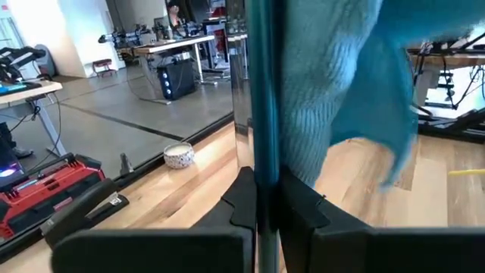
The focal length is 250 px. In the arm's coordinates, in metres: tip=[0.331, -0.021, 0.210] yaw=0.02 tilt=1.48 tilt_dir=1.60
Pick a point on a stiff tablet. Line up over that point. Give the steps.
Stiff tablet: at (263, 91)
Going straight down, the gripper lands at: (267, 181)
Error right in the picture ~ -0.001 m
Error up in the picture ~ -0.009 m, ignoring height (the point only appears above the landing spot because of the viewpoint)
Picture right, in the arm's axes = (cos(yaw), sin(yaw)) = (cos(0.02), sin(0.02)) = (1.000, 0.020)
Picture up, in the arm's axes = (-sin(yaw), cos(yaw)) = (-0.020, 1.000)
Move = error right * picture right + error up * picture up = -0.001 * (1.000, 0.020) + (-0.009) * (-0.020, 1.000) = (-0.001, -0.009) m
Goal = tip + move = (0.331, -0.021) + (-0.001, -0.009) = (0.330, -0.030) m
Distance to move = sqrt((-0.001)**2 + (-0.009)**2) = 0.009 m
Lined up already (within 0.02 m)? 0.009 < 0.02, so yes
